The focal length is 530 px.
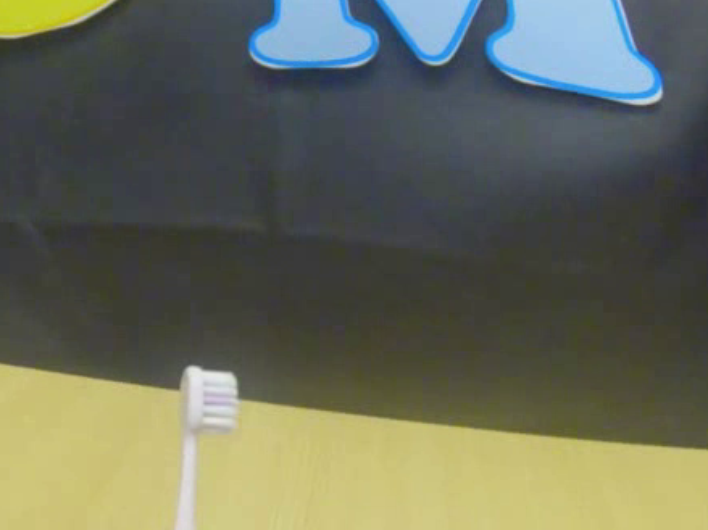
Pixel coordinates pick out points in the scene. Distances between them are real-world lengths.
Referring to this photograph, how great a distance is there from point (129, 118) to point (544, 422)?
21.21 inches

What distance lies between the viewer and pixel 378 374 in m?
0.521

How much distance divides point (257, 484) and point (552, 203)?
365mm

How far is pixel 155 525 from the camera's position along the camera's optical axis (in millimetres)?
318

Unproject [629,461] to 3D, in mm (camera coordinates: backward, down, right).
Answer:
(-452, 184, 291)

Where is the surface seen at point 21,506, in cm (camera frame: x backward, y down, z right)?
(-31.4, 20.7, -25.5)

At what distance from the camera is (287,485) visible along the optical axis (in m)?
0.382

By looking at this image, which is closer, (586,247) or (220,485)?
(220,485)

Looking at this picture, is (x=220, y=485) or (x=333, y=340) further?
(x=333, y=340)

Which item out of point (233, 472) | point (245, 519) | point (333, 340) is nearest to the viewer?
point (245, 519)

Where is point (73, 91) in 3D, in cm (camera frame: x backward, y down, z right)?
(-50.2, -23.6, -27.4)

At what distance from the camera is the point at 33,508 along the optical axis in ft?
1.031

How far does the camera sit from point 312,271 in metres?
0.507

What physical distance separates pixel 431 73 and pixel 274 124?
0.501 ft

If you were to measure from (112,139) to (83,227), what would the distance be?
0.121m

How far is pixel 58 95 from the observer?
0.505m

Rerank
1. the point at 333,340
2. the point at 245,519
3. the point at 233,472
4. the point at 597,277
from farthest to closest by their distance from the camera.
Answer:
the point at 333,340
the point at 597,277
the point at 233,472
the point at 245,519

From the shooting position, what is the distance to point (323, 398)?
1.768 ft

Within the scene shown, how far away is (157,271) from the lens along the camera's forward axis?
540 mm

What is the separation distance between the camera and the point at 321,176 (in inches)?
19.07

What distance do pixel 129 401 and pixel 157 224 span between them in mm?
212

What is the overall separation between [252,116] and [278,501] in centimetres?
38.2

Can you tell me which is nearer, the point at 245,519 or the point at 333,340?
the point at 245,519
